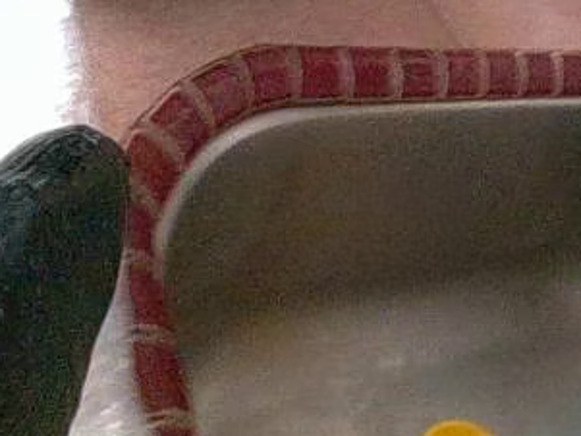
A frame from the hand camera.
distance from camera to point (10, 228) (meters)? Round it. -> 0.07 meters
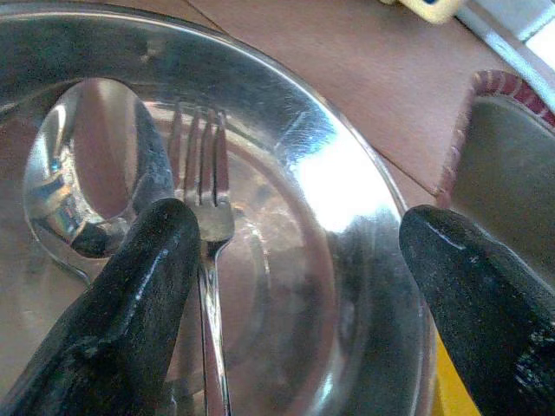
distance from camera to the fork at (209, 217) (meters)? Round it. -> 0.12 meters
